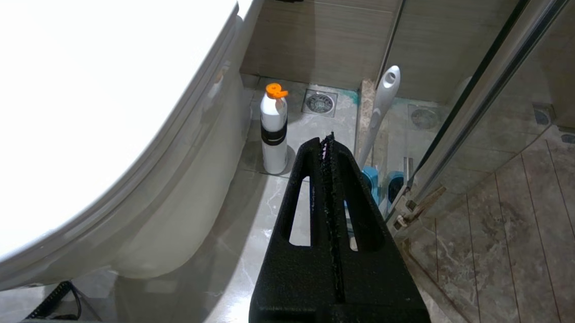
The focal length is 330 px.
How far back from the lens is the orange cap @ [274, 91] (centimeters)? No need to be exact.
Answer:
About 61 centimeters.
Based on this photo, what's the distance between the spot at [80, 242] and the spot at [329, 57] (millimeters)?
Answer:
About 747 millimeters.
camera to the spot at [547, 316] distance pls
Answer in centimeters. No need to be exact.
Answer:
About 65 centimeters.
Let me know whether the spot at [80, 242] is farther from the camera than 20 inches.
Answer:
No.
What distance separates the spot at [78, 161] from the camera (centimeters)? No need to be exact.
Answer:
About 36 centimeters.
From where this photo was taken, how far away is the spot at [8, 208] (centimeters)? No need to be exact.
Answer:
About 33 centimeters.
